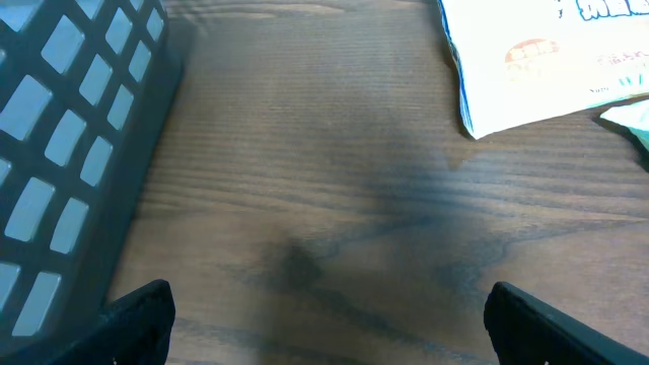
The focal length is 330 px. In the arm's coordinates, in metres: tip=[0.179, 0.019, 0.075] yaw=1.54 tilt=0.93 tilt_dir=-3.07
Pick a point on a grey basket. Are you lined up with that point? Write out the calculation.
Grey basket: pixel (91, 69)
Where the gripper would land if lowered straight down: (346, 321)
Gap right in the image ≈ -0.118 m
Gap up in the image ≈ 0.109 m
Image right, in the arm's axes = (cos(yaw), sin(yaw)) = (cos(1.54), sin(1.54)) = (0.031, 1.000)
Image up, in the arm's axes = (-sin(yaw), cos(yaw)) = (-1.000, 0.031)
Move = gap right × image right + gap up × image up = -0.118 × (0.031, 1.000) + 0.109 × (-1.000, 0.031) = (-0.113, -0.115) m
Target = tip + move = (0.179, 0.019) + (-0.113, -0.115) = (0.066, -0.096) m
Length of the move = √((-0.113)² + (-0.115)²) = 0.161 m
Lined up (within 0.02 m)? 0.161 ≥ 0.02, so no
